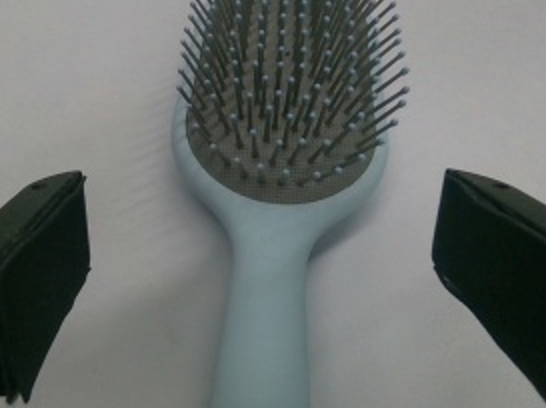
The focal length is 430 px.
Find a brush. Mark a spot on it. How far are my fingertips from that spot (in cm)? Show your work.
Where the fingertips would meet: at (253, 192), depth ~ 11.2 cm
Brush: at (293, 101), depth ~ 11.7 cm
Forward = object depth - fingertip depth = 11.7 - 11.2 = 0.5 cm
Right of the fingertips ~ 1.1 cm
Down from the fingertips ~ -2.4 cm
Total distance = sqrt(forward**2 + right**2 + down**2) = sqrt(0.5**2 + 1.1**2 + (-2.4)**2) = 2.7 cm
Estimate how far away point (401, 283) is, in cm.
13.4
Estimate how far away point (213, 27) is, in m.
0.138
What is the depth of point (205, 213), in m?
0.148
